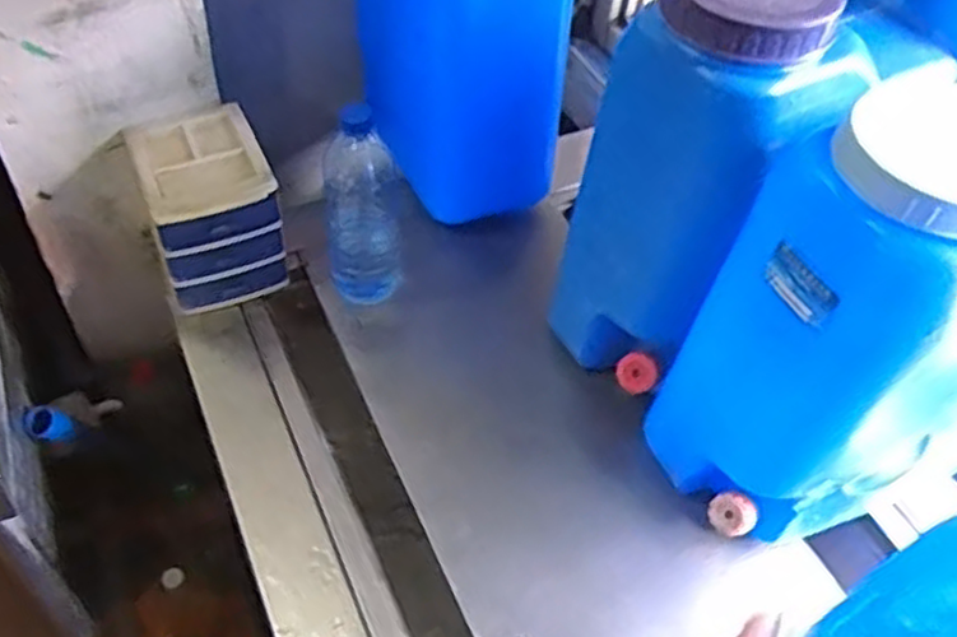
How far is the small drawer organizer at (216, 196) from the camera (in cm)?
101.7
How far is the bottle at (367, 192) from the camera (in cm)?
95.4
